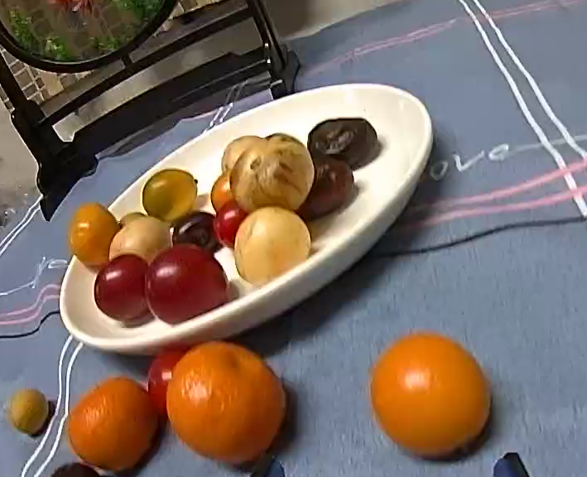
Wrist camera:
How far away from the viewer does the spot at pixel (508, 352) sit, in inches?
Depth: 6.6 inches.
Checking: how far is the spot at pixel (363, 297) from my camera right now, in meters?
0.226 meters from the camera.
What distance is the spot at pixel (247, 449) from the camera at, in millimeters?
169 millimeters from the camera.
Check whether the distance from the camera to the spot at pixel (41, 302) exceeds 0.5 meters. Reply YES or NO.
NO
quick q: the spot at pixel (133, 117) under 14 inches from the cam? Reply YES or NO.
NO
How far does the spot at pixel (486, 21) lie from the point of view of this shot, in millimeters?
The camera is 453 millimeters from the spot at pixel (486, 21).
